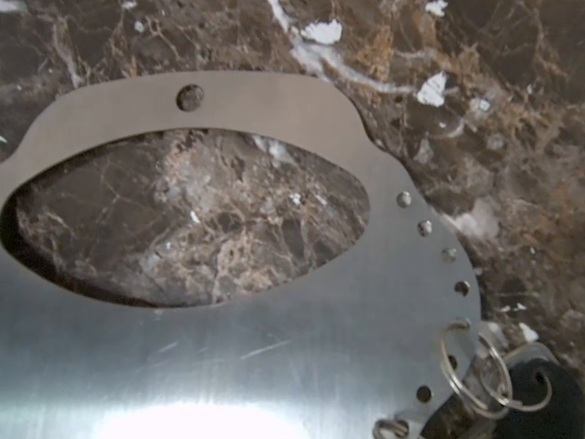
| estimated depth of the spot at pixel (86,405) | 13.1 centimetres. |
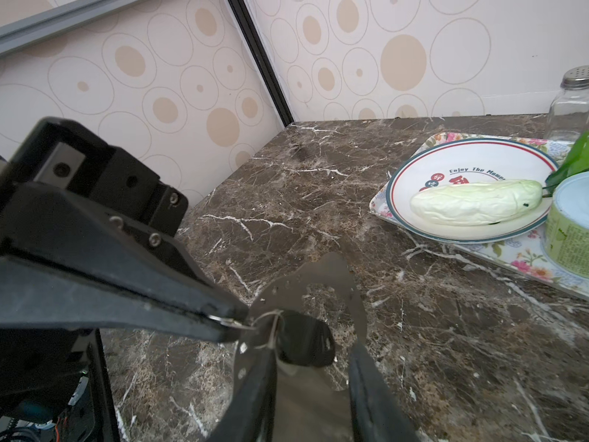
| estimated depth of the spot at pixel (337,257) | 34.1 centimetres. |
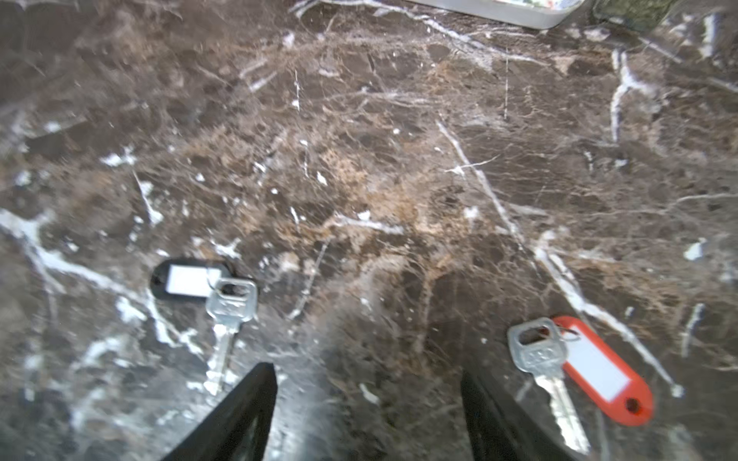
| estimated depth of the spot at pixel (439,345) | 12.8 centimetres. |
